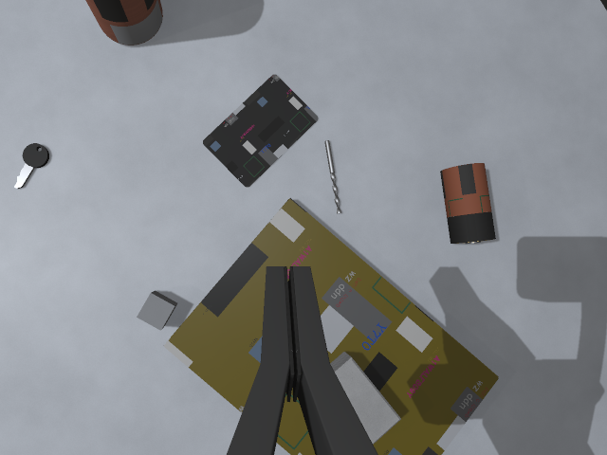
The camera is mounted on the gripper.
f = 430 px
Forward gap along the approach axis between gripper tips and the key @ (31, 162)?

194 mm

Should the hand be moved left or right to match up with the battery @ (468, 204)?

right

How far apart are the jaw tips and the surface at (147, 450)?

273 mm

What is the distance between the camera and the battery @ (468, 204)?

332 mm

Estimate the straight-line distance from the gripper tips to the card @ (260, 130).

245 mm

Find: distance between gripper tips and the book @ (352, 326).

225 mm

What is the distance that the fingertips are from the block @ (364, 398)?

222 mm

